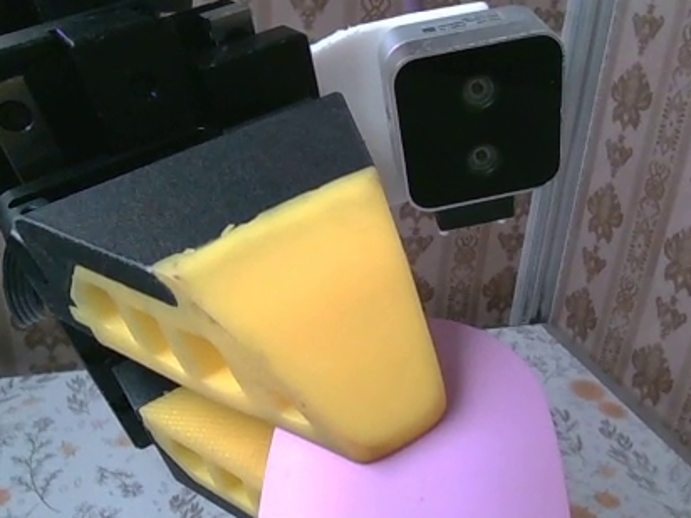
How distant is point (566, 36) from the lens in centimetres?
75.2

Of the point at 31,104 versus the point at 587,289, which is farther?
the point at 587,289

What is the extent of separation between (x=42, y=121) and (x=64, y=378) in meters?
0.610

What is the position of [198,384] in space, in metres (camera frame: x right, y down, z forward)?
(-0.022, 0.019, 0.101)

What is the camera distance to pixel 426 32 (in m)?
0.156

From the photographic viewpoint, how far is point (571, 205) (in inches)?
32.27

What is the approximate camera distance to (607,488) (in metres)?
0.548

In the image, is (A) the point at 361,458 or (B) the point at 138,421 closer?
(A) the point at 361,458

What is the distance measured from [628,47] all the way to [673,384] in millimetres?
372

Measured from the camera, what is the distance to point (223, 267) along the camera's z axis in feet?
0.280

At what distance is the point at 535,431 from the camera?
0.278ft

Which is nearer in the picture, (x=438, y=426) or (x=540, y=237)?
(x=438, y=426)

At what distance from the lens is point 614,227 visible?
74.7 cm

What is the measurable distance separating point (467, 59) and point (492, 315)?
0.780 meters

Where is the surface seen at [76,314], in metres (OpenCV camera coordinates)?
(-0.047, 0.010, 0.118)

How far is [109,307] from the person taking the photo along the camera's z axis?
0.111m

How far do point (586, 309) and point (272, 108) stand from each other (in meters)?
0.737

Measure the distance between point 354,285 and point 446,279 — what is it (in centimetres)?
78.0

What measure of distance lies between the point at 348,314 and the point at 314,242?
1.1 centimetres

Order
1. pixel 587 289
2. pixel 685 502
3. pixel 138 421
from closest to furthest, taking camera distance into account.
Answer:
pixel 138 421, pixel 685 502, pixel 587 289

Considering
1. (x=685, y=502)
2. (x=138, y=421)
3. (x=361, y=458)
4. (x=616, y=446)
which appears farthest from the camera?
(x=616, y=446)

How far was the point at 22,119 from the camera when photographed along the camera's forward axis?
129 millimetres

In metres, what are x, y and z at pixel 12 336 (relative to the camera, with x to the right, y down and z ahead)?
(-0.360, 0.085, 0.738)
